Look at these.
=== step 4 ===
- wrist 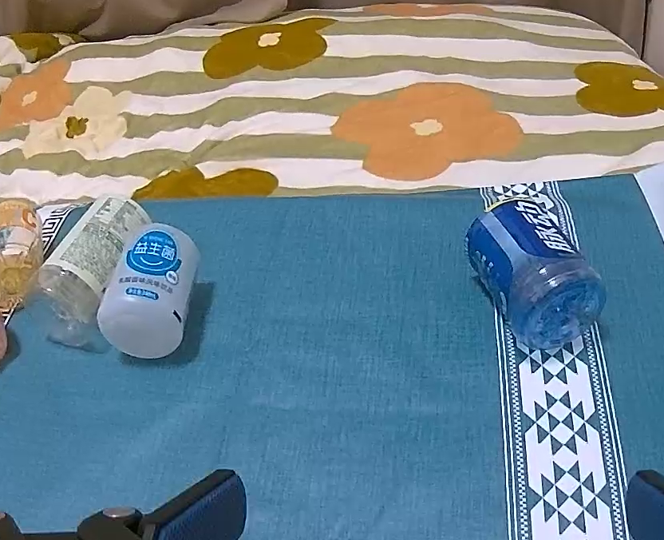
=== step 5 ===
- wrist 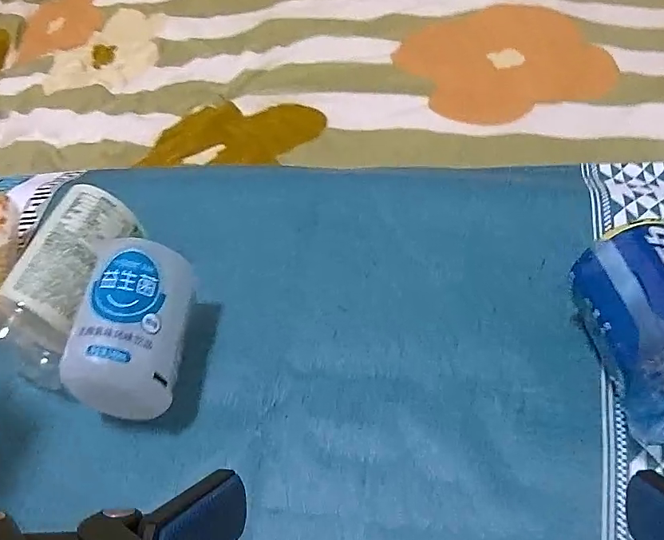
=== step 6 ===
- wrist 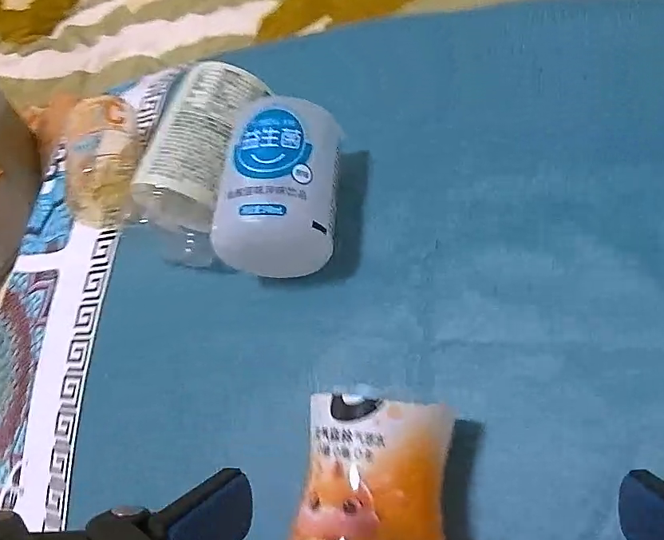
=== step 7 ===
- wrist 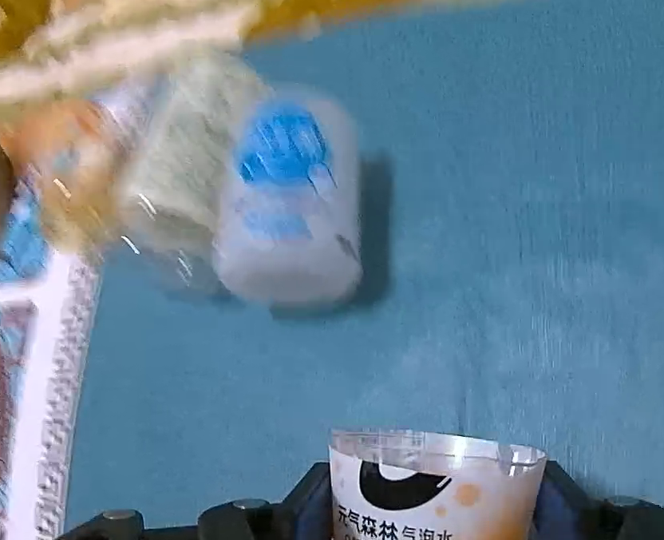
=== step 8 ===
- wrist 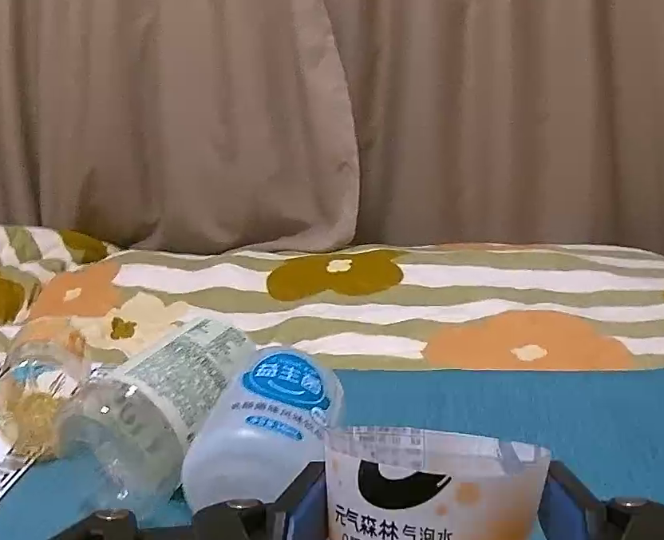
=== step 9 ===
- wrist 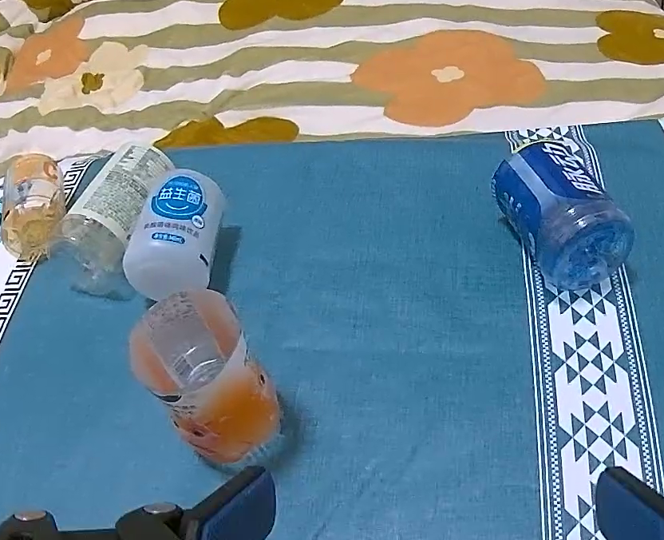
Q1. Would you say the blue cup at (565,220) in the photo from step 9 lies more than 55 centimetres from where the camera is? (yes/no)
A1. no

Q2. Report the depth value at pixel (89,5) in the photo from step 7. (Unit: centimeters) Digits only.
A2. 97

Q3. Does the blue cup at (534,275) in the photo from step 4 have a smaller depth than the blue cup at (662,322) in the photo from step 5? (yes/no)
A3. no

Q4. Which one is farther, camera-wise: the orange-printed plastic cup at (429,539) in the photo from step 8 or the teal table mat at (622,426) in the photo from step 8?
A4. teal table mat

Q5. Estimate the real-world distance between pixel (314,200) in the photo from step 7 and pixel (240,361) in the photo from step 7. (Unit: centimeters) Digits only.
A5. 9

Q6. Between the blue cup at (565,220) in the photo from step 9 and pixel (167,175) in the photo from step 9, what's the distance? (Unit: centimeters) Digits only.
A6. 27

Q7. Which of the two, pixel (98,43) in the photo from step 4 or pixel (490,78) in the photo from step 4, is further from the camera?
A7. pixel (98,43) in the photo from step 4

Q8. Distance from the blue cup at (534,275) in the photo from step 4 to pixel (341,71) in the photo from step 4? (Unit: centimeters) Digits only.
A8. 82

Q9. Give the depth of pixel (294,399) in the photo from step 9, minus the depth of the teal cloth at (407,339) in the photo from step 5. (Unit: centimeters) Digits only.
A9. 5

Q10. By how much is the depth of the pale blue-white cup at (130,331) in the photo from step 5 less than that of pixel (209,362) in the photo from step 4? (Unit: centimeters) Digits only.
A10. 13

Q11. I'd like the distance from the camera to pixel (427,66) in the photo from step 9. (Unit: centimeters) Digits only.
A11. 90

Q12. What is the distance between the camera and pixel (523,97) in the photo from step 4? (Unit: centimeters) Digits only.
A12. 96

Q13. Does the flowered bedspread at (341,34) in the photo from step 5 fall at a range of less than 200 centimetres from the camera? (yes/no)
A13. yes

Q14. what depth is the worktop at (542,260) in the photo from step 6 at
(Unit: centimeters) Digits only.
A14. 26

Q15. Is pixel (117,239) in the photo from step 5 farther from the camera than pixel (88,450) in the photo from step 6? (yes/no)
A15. no

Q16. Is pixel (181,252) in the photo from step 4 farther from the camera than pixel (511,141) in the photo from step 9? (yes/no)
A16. no

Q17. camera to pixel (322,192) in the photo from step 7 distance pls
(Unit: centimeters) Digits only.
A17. 23

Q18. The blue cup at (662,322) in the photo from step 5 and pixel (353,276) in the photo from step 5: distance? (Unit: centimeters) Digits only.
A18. 17

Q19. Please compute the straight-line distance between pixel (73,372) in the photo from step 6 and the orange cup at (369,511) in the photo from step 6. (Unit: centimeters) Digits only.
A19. 26

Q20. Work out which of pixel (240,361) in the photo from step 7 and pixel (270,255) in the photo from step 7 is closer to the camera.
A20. pixel (270,255) in the photo from step 7

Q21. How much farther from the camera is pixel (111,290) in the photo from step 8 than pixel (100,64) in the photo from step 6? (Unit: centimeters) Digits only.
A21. 26

